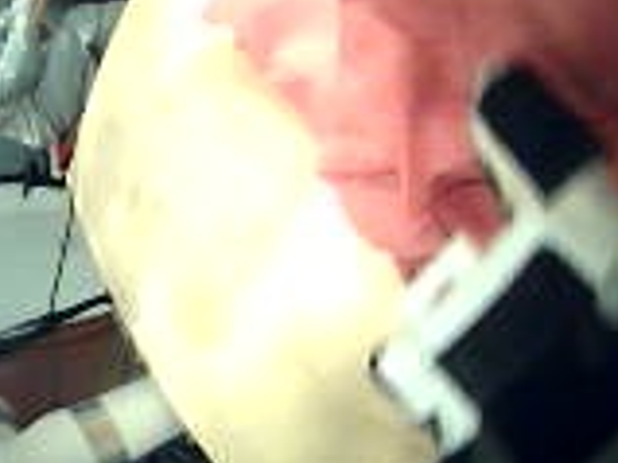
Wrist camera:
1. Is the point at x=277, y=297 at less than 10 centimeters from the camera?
Nope
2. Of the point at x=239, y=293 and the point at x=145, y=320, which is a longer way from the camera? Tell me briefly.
Looks like the point at x=145, y=320.
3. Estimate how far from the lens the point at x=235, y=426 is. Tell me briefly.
Depth: 25.4 centimeters.
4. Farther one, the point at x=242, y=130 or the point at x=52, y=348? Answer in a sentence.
The point at x=52, y=348 is the more distant one.
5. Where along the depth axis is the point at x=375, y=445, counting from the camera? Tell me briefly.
Roughly 18.1 centimeters.
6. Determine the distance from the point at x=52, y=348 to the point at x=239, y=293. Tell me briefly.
About 163.6 centimeters.
